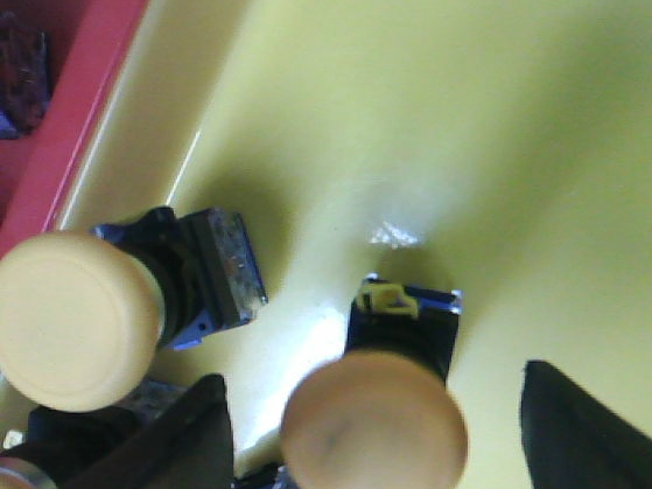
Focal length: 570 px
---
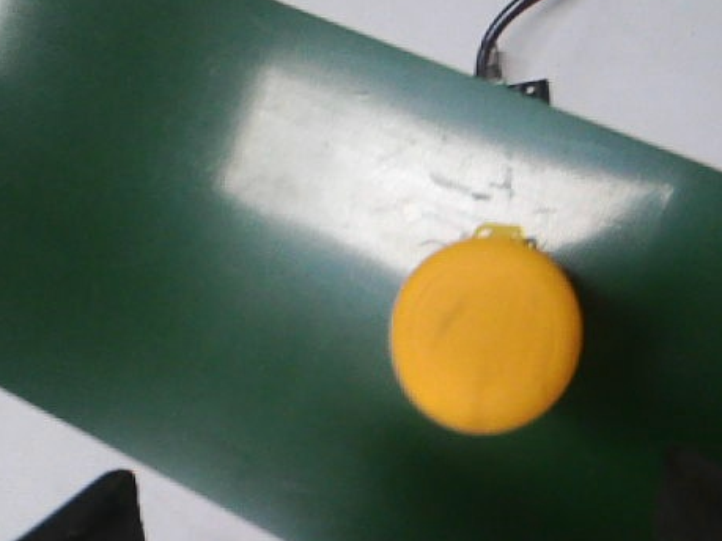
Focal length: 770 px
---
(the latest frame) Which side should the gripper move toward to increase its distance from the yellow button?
left
